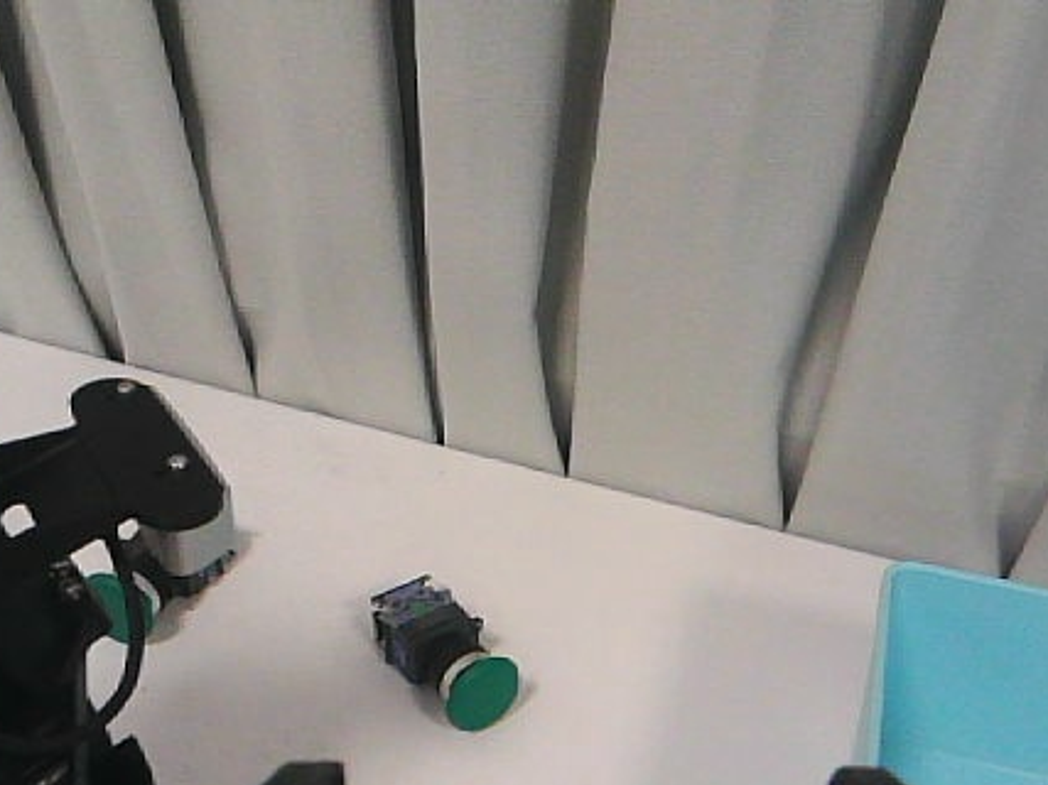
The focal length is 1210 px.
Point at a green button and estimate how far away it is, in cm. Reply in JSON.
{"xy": [484, 688], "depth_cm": 53.7}
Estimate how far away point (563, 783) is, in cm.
53.0
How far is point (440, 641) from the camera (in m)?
0.55
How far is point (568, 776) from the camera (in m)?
0.53
